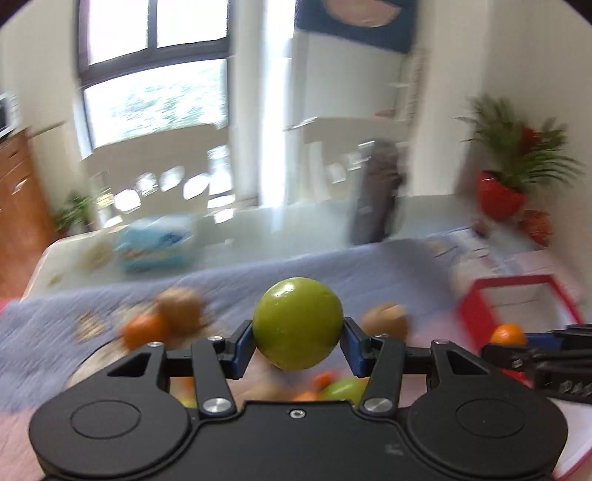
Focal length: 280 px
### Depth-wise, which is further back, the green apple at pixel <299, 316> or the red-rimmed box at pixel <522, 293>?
The red-rimmed box is the more distant one.

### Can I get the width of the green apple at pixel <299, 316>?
Somewhere near 4.5 cm.

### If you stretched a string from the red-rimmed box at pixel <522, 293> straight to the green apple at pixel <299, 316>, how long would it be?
44.6 cm

